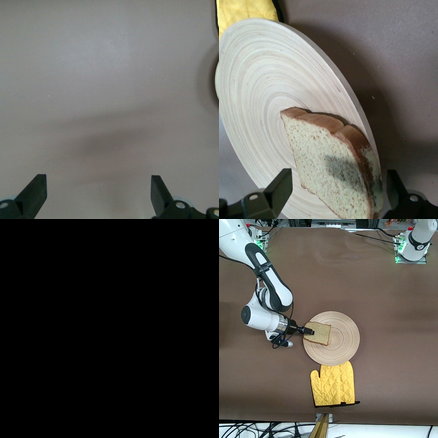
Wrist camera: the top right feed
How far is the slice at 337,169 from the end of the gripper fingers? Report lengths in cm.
roughly 0.6 cm
